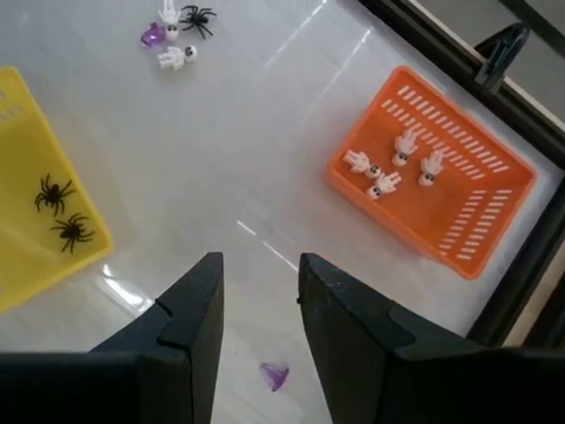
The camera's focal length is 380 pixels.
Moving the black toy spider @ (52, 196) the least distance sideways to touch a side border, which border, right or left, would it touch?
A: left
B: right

A

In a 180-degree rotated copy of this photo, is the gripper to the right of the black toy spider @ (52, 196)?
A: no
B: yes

A

